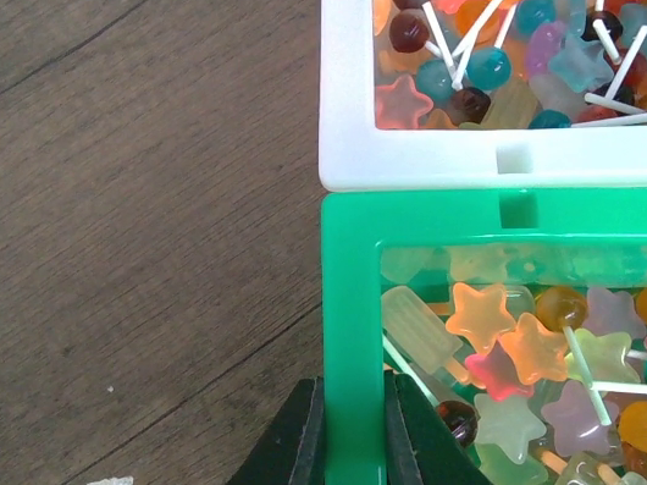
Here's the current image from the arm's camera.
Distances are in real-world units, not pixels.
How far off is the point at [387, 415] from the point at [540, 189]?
4.7cm
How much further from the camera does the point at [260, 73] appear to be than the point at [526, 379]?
4.5cm
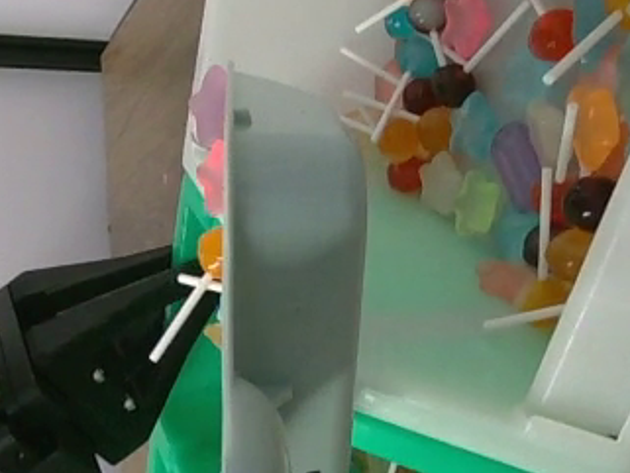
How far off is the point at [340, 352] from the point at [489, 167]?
12.6cm
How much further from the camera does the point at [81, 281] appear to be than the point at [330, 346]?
17.5cm
